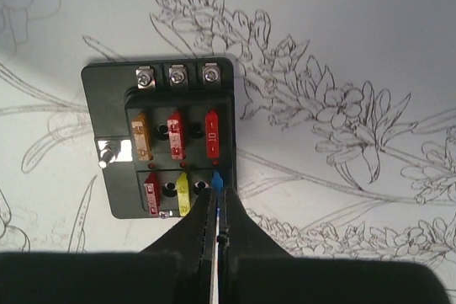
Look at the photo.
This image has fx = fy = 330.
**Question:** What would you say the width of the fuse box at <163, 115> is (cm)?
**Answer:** 7.1 centimeters

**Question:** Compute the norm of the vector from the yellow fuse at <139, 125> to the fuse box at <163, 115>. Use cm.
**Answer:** 1.2 centimeters

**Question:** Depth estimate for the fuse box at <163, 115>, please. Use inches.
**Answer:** 5.8 inches

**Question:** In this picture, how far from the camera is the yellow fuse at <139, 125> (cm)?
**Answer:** 14.4 centimeters

